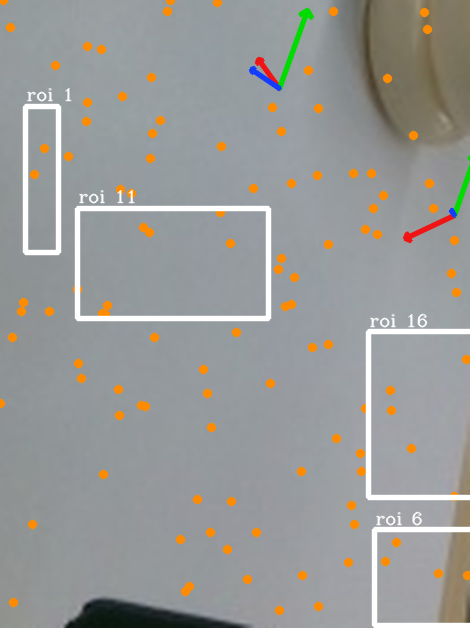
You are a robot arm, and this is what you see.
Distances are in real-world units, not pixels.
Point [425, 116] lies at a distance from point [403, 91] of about 18 mm.
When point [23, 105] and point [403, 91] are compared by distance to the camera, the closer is point [23, 105].
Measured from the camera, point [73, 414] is 224 mm away.
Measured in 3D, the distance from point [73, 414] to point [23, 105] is 84 mm.
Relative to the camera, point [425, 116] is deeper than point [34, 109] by 159 mm.
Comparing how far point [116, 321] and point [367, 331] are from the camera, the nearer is point [116, 321].
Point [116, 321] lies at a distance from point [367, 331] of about 163 mm.
